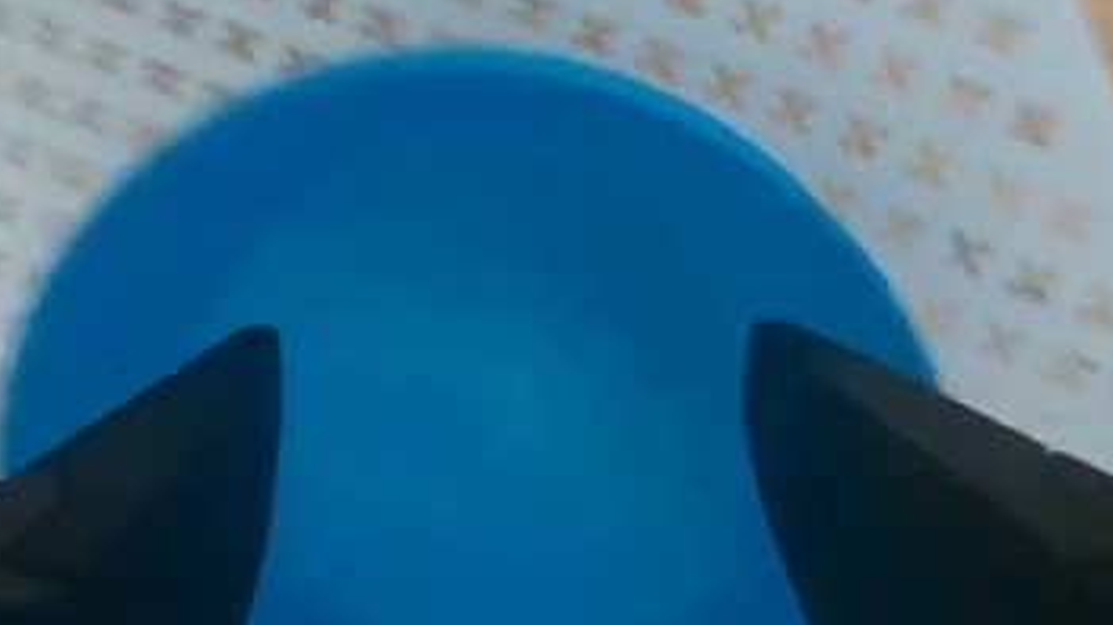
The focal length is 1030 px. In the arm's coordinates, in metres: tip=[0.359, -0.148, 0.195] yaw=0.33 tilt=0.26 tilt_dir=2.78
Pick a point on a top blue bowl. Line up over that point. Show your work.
Top blue bowl: pixel (464, 312)
Going straight down, the gripper lands at: (553, 258)
Offset right in the image: about -0.014 m
Offset up in the image: about -0.009 m
Image right, in the arm's axes = (cos(yaw), sin(yaw)) = (cos(0.33), sin(0.33)) = (0.946, 0.324)
Image up, in the arm's axes = (-sin(yaw), cos(yaw)) = (-0.324, 0.946)
Move = offset right * image right + offset up * image up = -0.014 * (0.946, 0.324) + (-0.009) * (-0.324, 0.946) = (-0.010, -0.013) m
New position = tip + move = (0.359, -0.148) + (-0.010, -0.013) = (0.349, -0.161) m
Distance to move = sqrt((-0.010)^2 + (-0.013)^2) = 0.016 m
Lined up to begin with (within 0.02 m)? 0.016 < 0.02, so yes
